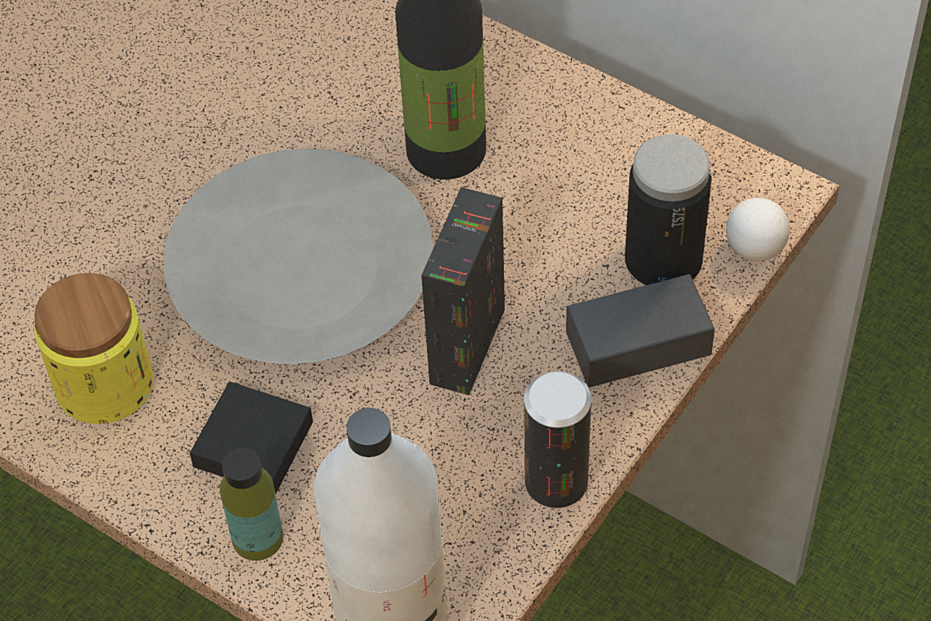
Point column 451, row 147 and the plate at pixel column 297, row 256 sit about 0.17 metres from each other.
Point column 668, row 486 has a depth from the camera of 2.70 metres.
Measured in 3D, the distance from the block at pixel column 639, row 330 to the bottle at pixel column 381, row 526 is 0.42 metres.
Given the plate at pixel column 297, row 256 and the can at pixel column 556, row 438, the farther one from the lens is the plate.
